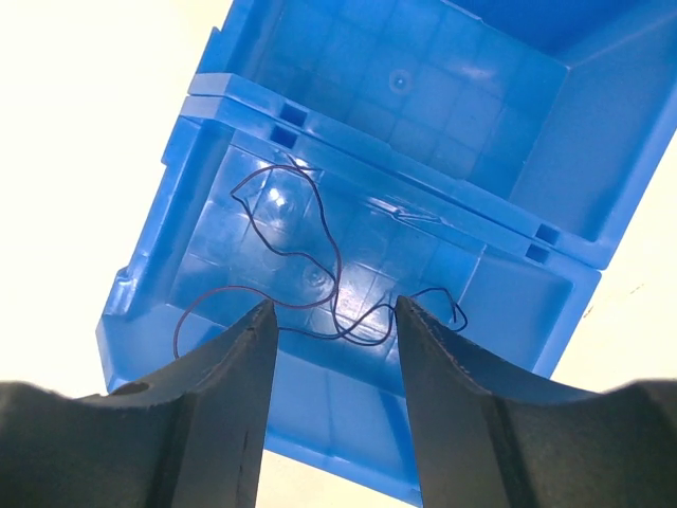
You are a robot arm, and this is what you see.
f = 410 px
Q: Give the depth of the spot at [515, 176] relative to the camera. Give it in millimetres. Leave out the unit.
A: 306
Q: Compute the depth of the spot at [354, 433] in camera coordinates. Give it in millimetres. Leave out the unit.
A: 241
Q: Please verify whether the lens is less than 100 mm from the spot at [510, 342].
A: nope
Q: For this image, determine the depth of the spot at [32, 222]. Give it in millimetres. Leave out the unit.
A: 289
Q: How far is the spot at [221, 147] from where the picture was taken? Give it in millimetres. Leave out the unit.
A: 277
